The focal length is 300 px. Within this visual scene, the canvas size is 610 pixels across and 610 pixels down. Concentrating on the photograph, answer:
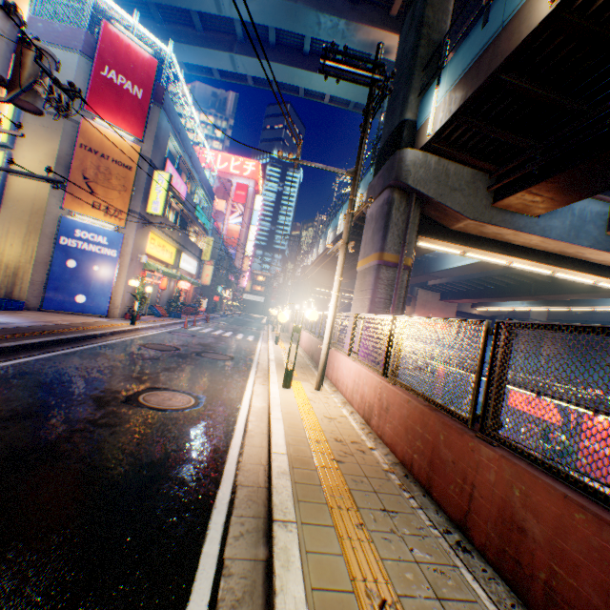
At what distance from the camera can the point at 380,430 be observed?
548 centimetres

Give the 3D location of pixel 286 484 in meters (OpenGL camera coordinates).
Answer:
(-0.21, -2.07, -3.52)

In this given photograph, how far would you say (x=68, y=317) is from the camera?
13305mm

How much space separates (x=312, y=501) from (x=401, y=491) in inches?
51.0

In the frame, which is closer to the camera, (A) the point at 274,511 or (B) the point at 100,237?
(A) the point at 274,511

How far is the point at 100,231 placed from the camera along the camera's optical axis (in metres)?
15.0

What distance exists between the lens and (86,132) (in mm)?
14062

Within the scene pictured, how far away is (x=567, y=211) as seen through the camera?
1295 centimetres

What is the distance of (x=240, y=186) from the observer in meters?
64.5

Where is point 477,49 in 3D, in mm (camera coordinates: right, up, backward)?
(5169, 7689, -9164)

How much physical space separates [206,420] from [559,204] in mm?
14165

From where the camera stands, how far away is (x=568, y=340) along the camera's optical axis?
155 ft

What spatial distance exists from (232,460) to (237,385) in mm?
4032

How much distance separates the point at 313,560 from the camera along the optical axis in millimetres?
2490

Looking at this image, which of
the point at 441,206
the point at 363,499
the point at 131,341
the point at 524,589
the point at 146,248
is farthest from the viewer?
the point at 146,248

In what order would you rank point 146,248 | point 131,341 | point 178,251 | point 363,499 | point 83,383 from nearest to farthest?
point 363,499, point 83,383, point 131,341, point 146,248, point 178,251

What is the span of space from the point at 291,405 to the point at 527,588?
4671 millimetres

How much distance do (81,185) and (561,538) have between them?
18.6 m

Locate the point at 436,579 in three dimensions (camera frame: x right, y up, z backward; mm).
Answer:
(1086, -2279, -2527)

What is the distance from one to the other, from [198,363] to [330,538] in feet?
26.6

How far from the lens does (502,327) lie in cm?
308

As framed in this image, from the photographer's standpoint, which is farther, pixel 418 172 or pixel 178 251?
pixel 178 251

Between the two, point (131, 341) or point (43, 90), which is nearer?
point (43, 90)
